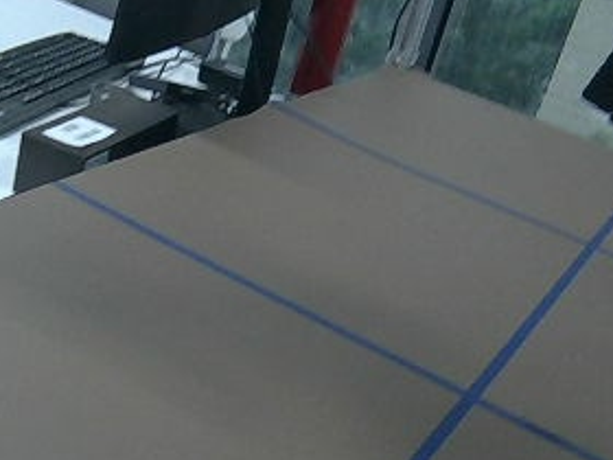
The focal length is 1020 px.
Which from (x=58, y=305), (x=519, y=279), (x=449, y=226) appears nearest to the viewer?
(x=58, y=305)

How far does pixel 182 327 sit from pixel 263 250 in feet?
0.58

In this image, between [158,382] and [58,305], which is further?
[58,305]

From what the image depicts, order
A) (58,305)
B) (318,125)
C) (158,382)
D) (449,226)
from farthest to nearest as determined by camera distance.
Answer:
(318,125) > (449,226) > (58,305) > (158,382)

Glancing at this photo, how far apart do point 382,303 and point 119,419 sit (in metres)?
0.32

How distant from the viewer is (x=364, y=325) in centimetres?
82.4

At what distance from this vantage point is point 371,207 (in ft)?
3.54

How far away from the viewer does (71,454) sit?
567 millimetres

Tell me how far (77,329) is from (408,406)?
0.788 ft

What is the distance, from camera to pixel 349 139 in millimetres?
1274

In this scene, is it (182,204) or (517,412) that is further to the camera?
(182,204)

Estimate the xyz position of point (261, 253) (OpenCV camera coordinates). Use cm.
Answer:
(-4.0, 2.0, 89.4)

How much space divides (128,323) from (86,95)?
0.70 meters

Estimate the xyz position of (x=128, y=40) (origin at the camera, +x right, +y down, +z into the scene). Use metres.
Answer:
(-0.190, -0.201, 1.078)

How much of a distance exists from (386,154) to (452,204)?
14.2 centimetres

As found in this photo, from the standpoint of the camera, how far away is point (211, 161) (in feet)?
3.50

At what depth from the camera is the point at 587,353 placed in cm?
89.8

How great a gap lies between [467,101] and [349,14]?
239 mm

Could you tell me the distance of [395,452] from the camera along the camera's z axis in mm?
672

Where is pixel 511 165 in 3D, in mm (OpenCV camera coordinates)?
(262, -82, 1357)

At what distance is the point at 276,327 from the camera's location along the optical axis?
30.75 inches

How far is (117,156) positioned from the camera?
3.646 ft
